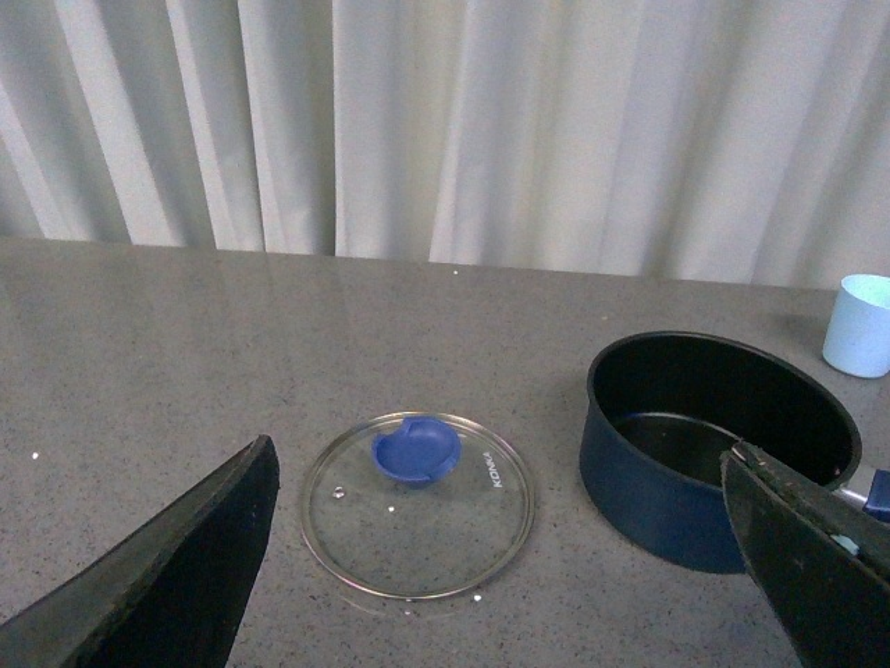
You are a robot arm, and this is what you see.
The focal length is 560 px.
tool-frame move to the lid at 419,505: 2.6 cm to the left; 23.0 cm down; 20.8 cm forward.
